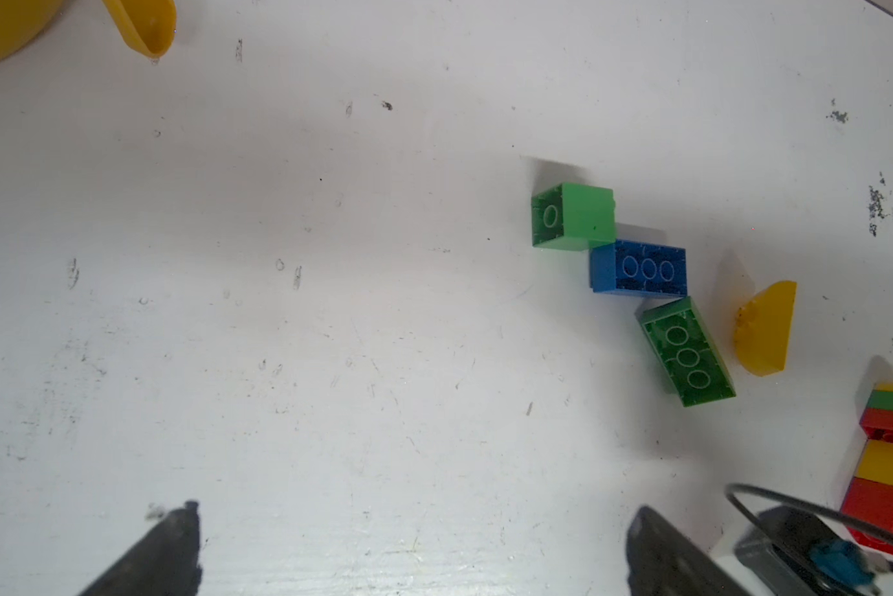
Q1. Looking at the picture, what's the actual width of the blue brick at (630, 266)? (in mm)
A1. 33

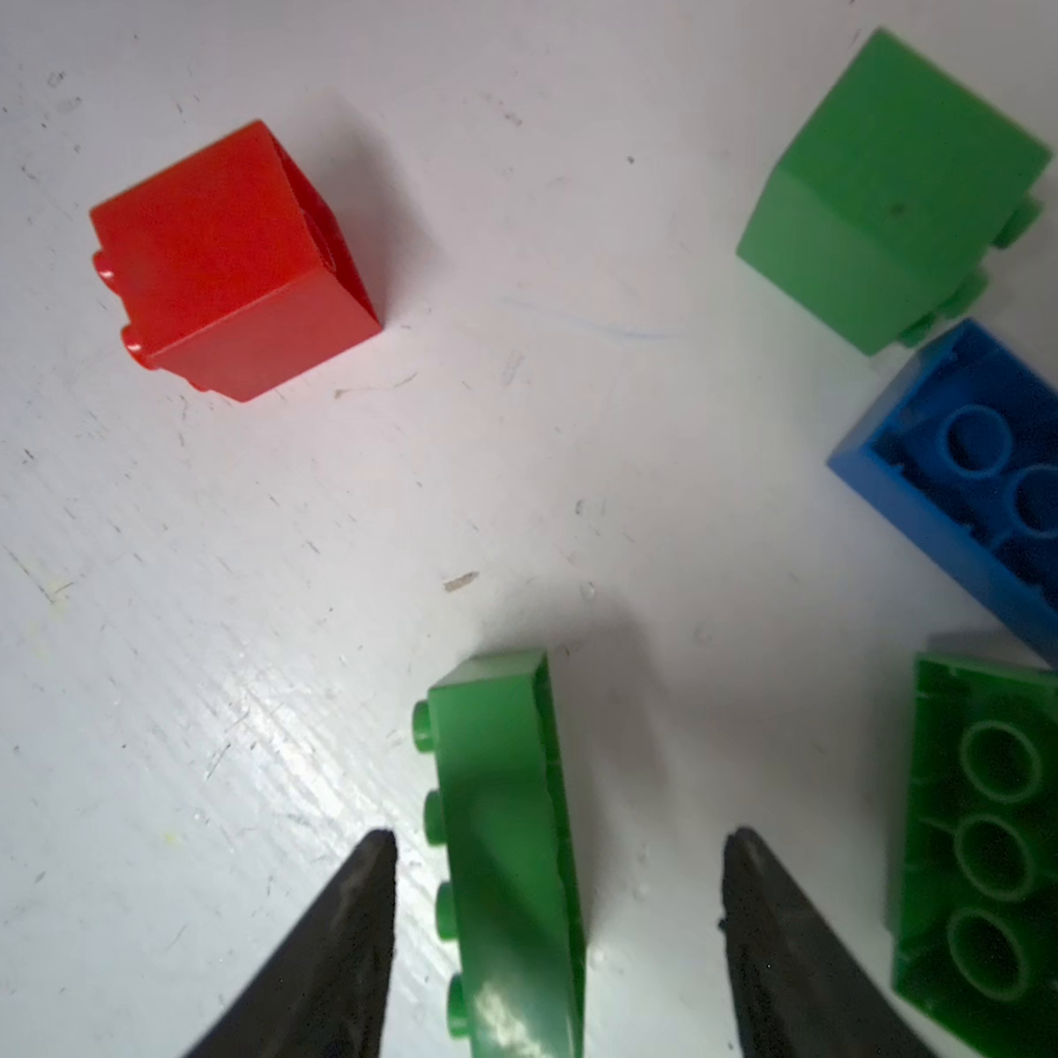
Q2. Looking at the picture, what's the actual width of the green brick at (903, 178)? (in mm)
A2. 39

